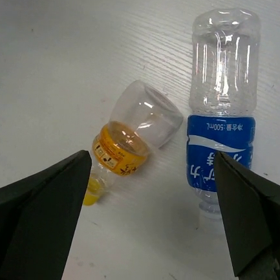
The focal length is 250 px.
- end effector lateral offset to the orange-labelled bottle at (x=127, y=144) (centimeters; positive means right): -2.8
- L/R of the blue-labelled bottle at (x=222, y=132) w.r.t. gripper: right
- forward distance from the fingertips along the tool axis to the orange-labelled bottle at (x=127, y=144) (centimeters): 6.1
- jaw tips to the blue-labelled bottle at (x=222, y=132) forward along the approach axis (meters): 0.056
